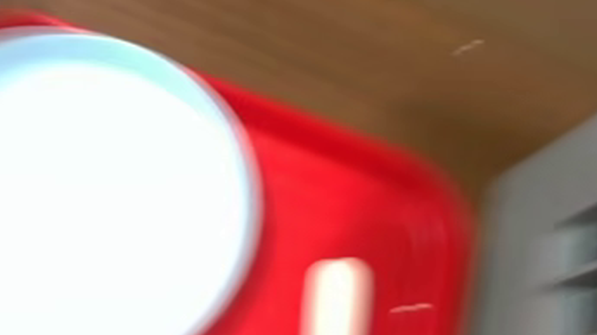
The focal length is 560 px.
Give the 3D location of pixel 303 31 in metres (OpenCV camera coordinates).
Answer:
(0.003, -0.089, 0.370)

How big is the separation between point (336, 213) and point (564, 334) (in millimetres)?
126

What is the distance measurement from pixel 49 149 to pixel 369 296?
7.16 inches

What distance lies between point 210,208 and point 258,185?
34mm

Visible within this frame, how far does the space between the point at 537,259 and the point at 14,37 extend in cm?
28.7

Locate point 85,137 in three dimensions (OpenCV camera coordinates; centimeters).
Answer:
(-11.3, -1.6, 29.2)

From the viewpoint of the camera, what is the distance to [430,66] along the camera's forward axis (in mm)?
384

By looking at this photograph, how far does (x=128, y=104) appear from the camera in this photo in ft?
1.002

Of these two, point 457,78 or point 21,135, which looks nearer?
point 21,135

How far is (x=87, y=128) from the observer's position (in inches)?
11.58

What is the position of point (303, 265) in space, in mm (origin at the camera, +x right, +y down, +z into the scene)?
(2, 51, 291)

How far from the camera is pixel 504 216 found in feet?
1.024

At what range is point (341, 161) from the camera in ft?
1.056

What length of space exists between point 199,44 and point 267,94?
0.053 meters

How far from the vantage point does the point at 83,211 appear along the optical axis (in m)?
0.273

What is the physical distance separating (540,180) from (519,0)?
14.1 cm

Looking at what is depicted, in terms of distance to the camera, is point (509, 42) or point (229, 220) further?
point (509, 42)

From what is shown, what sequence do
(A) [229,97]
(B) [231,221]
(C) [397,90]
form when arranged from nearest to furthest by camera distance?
1. (B) [231,221]
2. (A) [229,97]
3. (C) [397,90]

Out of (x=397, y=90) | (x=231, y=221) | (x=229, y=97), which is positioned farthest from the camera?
(x=397, y=90)

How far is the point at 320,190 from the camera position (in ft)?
1.029

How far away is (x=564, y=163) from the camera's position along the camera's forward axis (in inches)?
11.18

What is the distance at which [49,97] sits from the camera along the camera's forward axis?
0.297 metres

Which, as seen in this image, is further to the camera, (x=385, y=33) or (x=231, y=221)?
(x=385, y=33)
